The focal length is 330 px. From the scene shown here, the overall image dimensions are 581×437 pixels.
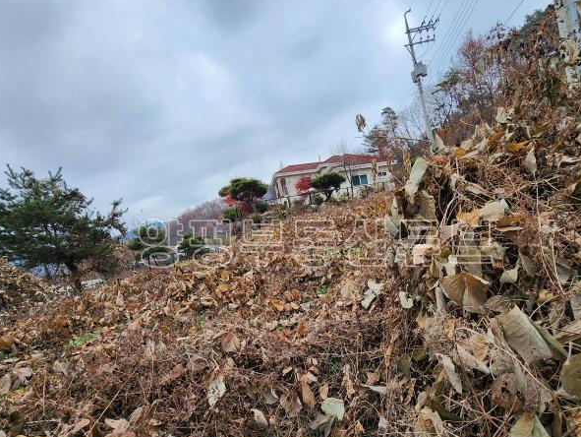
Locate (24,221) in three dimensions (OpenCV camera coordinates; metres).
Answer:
(-8.53, 0.18, 11.52)

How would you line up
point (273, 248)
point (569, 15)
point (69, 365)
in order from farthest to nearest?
point (273, 248) → point (569, 15) → point (69, 365)

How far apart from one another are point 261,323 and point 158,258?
7.95m

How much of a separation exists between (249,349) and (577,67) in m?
2.80

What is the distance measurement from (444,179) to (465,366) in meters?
0.95

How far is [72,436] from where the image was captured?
5.60 ft

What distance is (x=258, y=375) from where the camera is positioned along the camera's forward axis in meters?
1.79

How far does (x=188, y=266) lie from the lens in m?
4.87

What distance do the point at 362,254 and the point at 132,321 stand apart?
7.90 ft

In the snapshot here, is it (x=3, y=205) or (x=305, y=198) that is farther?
(x=305, y=198)

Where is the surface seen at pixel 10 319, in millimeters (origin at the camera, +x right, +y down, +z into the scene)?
(-3552, 1311, 4473)

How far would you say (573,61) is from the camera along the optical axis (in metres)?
1.95

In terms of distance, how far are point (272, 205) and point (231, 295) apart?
56.9 ft

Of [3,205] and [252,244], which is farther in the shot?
[3,205]

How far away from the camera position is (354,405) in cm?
155

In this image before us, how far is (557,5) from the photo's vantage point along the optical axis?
3.08 metres

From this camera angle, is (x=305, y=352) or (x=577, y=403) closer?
(x=577, y=403)

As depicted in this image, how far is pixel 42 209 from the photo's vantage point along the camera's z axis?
1164 centimetres

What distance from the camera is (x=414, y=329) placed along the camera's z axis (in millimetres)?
1634

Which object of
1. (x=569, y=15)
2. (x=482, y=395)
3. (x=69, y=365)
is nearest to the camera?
(x=482, y=395)

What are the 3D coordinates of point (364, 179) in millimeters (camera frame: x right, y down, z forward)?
(5975, -2993, 26483)

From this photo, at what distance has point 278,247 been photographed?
17.2 ft

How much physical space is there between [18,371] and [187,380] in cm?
139
